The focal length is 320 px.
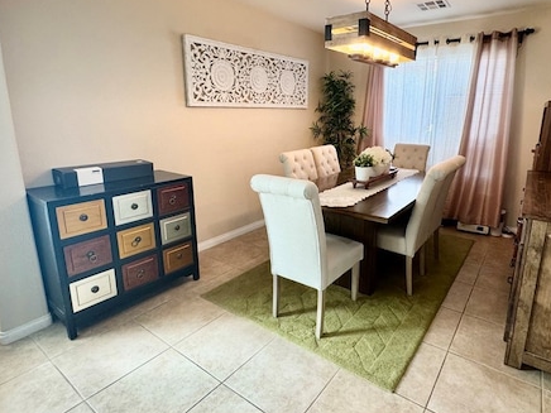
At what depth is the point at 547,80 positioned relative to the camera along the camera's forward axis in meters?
2.95

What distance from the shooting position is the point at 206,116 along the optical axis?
325 centimetres

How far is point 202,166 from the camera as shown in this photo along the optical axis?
3.33 metres

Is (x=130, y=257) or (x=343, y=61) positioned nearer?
(x=130, y=257)

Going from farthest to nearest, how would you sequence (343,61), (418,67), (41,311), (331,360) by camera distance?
1. (343,61)
2. (418,67)
3. (41,311)
4. (331,360)

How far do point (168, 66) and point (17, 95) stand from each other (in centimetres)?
109

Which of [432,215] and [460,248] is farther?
[460,248]

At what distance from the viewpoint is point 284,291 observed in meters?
2.65

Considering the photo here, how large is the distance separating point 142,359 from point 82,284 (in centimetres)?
61

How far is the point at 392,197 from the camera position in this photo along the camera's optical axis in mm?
2450

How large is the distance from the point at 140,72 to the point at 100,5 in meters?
0.50

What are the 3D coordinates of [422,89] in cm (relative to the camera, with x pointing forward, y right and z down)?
(373, 185, -147)

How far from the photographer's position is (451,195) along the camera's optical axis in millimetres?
3712

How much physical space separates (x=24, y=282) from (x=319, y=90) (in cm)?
374

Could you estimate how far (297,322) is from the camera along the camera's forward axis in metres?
2.26

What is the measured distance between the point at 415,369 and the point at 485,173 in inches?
104

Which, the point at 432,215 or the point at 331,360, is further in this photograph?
the point at 432,215

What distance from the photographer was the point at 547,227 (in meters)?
1.45

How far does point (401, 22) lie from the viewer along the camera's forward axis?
360 centimetres

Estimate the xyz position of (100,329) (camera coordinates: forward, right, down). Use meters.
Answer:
(2.34, -1.11, 0.79)

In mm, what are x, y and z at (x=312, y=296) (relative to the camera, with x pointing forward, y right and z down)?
(2554, 314, 688)

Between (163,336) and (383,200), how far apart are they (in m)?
1.76

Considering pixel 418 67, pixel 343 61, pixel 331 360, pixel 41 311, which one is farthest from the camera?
pixel 343 61
